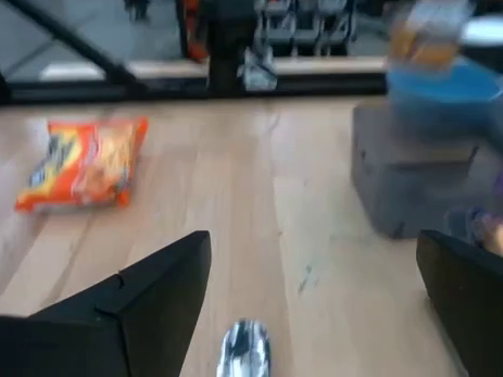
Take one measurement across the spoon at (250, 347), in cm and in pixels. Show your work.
Actual span: about 3.3 cm
Edge pixels: (221, 347), (269, 347)
Span in pixels = 269 - 221 = 48 px
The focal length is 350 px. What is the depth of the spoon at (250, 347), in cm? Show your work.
Depth = focal length * actual span / span in pixels = 350 * 3.3 / 48 = 24.1 cm
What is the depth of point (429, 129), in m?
0.45
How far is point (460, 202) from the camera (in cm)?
31.0
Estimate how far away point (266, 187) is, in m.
0.40
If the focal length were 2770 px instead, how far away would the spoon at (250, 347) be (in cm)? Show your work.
Depth = focal length * actual span / span in pixels = 2770 * 3.3 / 48 = 190.4 cm
